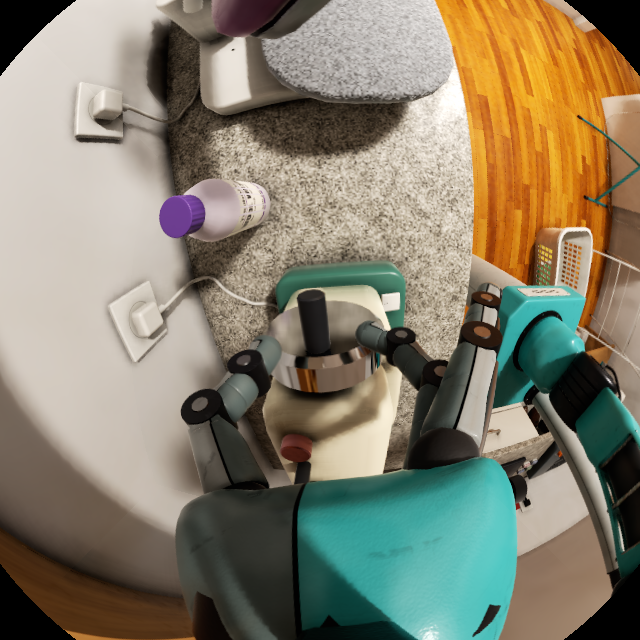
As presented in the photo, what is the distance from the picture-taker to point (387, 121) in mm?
262

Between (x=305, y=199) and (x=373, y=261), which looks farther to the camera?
(x=373, y=261)

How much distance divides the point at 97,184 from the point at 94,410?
0.268 metres

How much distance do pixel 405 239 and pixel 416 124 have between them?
0.189m

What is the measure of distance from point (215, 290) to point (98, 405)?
11.23 inches

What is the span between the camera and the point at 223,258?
1.267 feet

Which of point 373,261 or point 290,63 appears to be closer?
point 290,63

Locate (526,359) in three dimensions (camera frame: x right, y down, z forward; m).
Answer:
(0.421, 0.081, 0.364)

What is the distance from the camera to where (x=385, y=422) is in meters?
0.150

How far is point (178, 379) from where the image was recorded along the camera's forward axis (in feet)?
1.139

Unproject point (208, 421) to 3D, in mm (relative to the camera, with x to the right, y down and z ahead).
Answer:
(-38, 35, 73)

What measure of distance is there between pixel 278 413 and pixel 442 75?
39.0 cm

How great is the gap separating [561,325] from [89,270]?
761mm

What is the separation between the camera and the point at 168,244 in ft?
1.091

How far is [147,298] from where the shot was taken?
0.279 metres

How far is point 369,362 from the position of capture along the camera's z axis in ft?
0.483

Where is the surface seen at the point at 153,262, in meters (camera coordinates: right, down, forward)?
(-0.251, -0.087, 0.299)

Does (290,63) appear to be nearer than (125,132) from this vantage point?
Yes

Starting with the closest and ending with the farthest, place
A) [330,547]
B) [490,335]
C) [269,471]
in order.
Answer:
[330,547] → [490,335] → [269,471]

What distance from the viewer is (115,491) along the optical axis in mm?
166

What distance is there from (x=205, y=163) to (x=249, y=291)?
0.239 m

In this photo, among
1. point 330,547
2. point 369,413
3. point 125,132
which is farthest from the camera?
point 125,132

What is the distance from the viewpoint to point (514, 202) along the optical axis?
0.966 m
